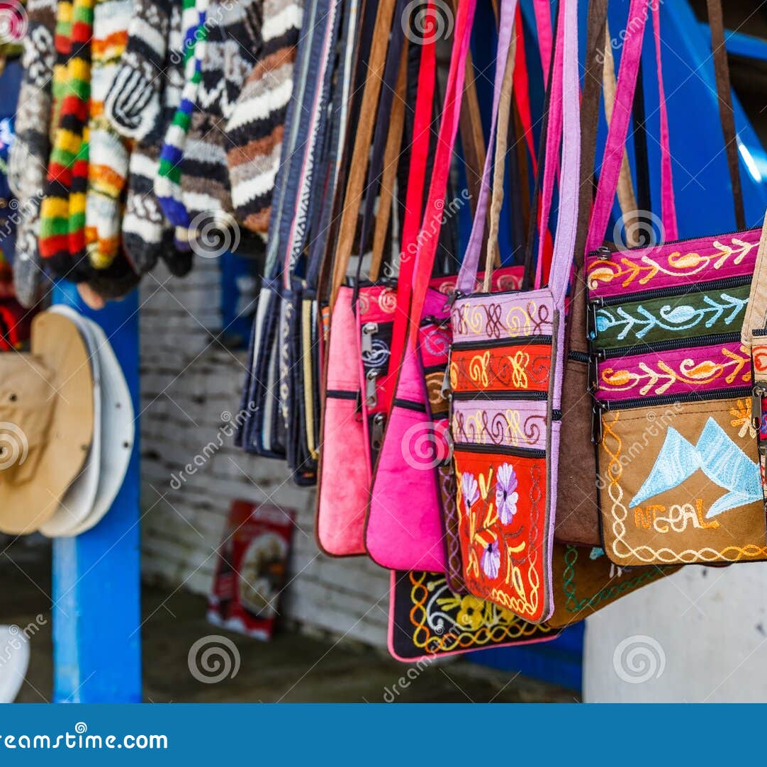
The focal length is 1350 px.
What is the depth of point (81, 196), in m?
1.512
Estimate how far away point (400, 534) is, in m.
1.149
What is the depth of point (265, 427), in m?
1.297
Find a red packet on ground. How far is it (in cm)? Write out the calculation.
Location: (252, 568)
Endpoints: (239, 632), (264, 504)
Apparent span = √((264 − 239)² + (632 − 504)²) = 130 px
Actual span ≈ 27.5 cm
Distance from the camera = focal length × actual span / apparent span = 1350 × 27.5 / 130 = 285.6 cm
